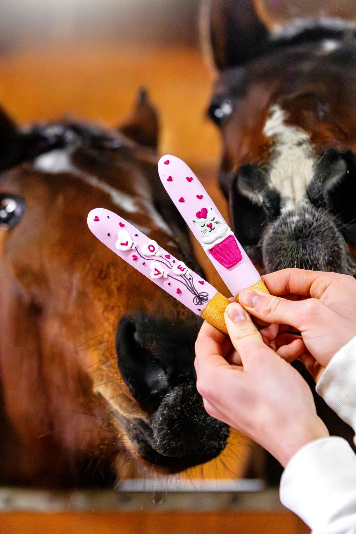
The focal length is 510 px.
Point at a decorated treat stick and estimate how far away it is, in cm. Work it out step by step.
Pixel: (209, 226)
Opposite edges: (163, 156), (267, 292)
Span in the image = √((267 - 163)² + (292 - 156)²) = 171 px
Actual span ≈ 13.5 cm
Depth = focal length · actual span / span in the image = 510 · 13.5 / 171 = 40.3 cm
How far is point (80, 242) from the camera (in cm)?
47.0
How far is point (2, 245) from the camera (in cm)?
49.1
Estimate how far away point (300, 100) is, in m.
0.455
